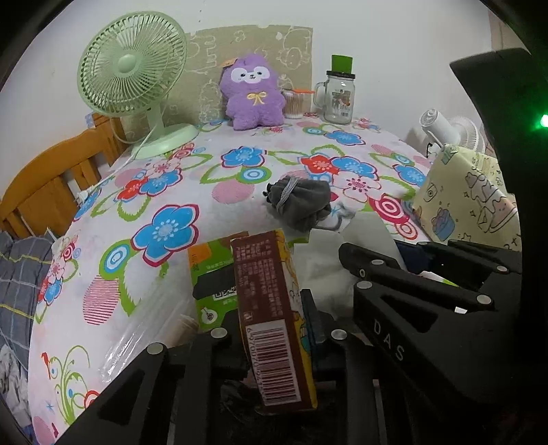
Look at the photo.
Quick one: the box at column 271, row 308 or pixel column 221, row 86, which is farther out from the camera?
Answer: pixel column 221, row 86
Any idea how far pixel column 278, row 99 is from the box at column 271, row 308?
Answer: 48.1 centimeters
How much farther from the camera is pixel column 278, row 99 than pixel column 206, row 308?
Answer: 28.4 centimeters
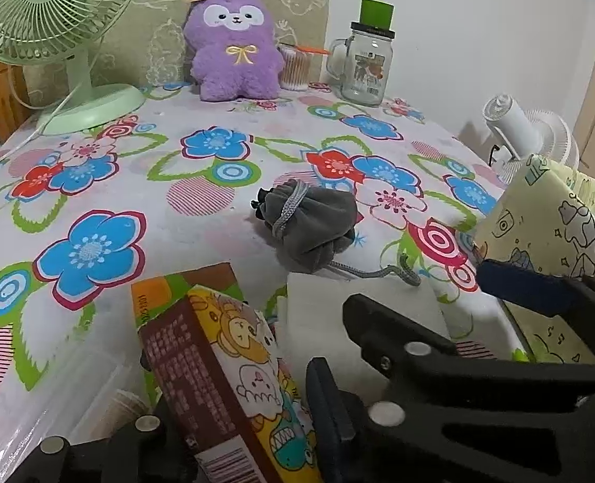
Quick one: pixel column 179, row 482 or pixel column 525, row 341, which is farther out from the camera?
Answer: pixel column 525, row 341
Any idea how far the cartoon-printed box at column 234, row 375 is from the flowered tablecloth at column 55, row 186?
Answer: 27.7 centimeters
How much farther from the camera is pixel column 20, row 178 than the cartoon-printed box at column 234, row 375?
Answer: 17.0 centimeters
